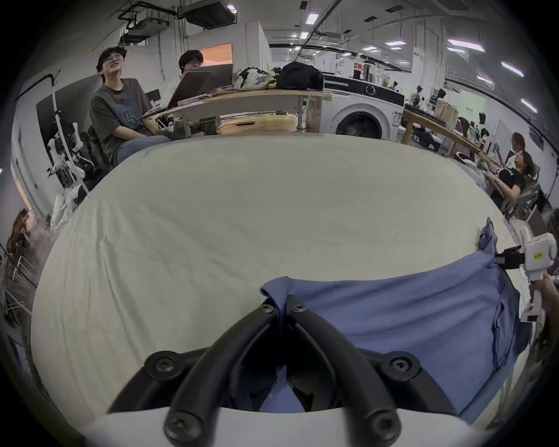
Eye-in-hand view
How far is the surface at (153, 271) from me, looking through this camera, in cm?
19.1
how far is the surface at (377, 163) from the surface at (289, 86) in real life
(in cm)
62.5
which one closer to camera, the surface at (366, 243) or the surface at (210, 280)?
surface at (210, 280)
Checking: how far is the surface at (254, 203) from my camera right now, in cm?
29.4
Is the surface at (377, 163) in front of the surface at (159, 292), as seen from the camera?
no
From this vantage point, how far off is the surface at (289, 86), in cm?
67.2
